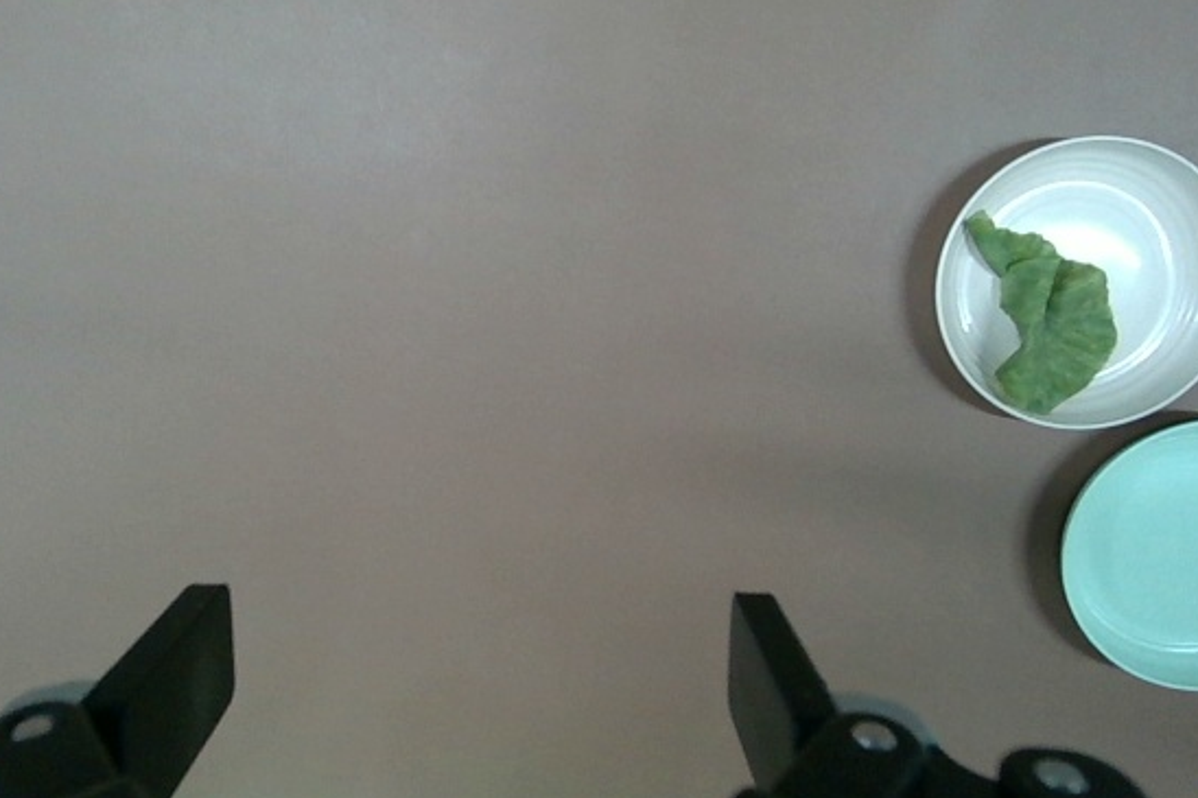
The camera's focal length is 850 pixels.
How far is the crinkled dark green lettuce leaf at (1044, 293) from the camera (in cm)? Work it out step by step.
Real size ≈ 11.5 cm
Edges: (1033, 236), (1064, 399)
Apparent size = sqrt((1064 - 1033)^2 + (399 - 236)^2) = 166 px
Depth = focal length * real size / apparent size = 850 * 11.5 / 166 = 58.9 cm
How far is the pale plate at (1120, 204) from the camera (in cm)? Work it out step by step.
Real size ≈ 19.7 cm
Edges: (1082, 138), (1082, 427)
Apparent size = 427 - 138 = 289 px
Depth = focal length * real size / apparent size = 850 * 19.7 / 289 = 57.9 cm
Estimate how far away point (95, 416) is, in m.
0.65
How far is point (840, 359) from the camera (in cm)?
60.7
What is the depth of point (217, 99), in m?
0.61
